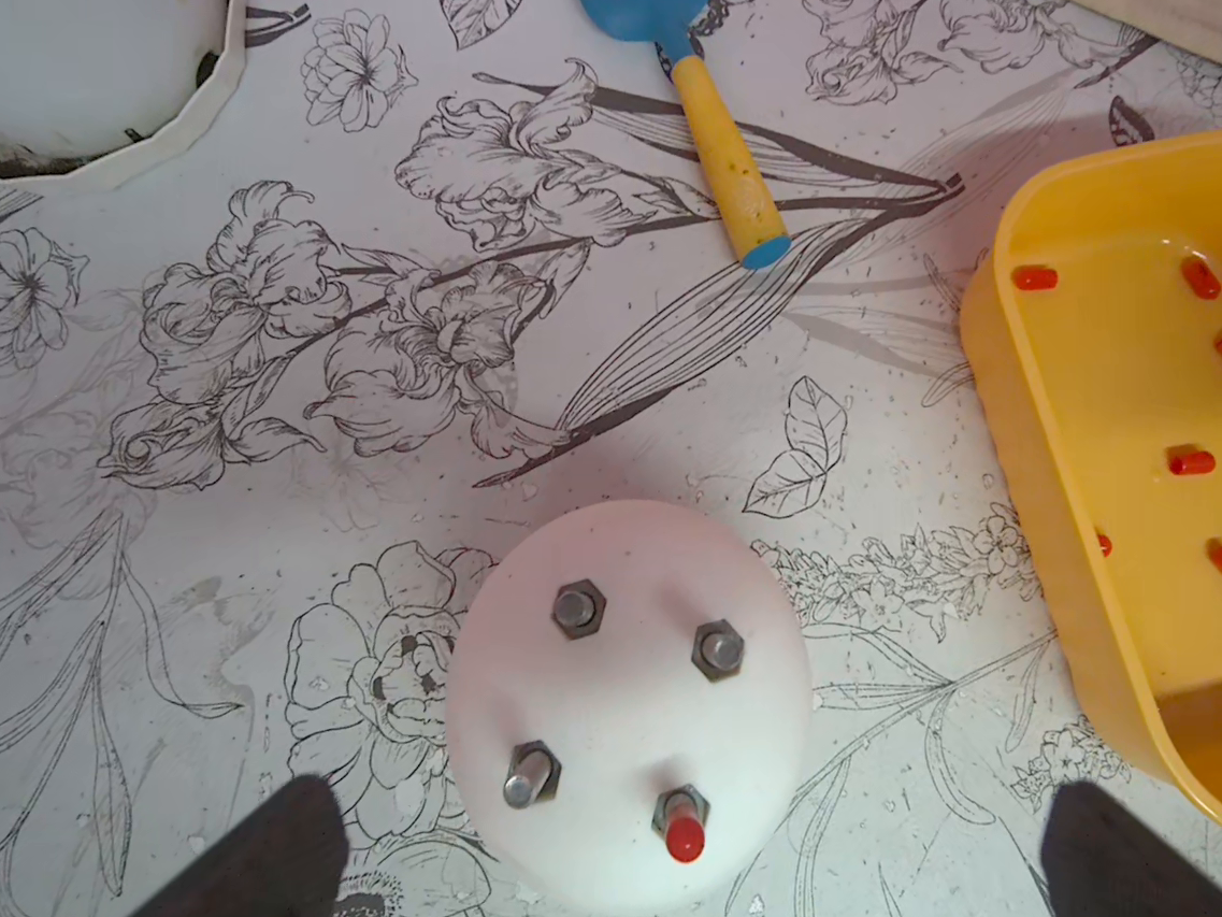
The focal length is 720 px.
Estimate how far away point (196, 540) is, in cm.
30.2
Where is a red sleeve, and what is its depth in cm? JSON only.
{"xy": [683, 835], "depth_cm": 16.6}
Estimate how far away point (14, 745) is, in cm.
28.0
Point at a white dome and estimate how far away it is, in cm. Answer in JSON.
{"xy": [628, 706], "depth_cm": 18.6}
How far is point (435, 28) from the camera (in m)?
0.370
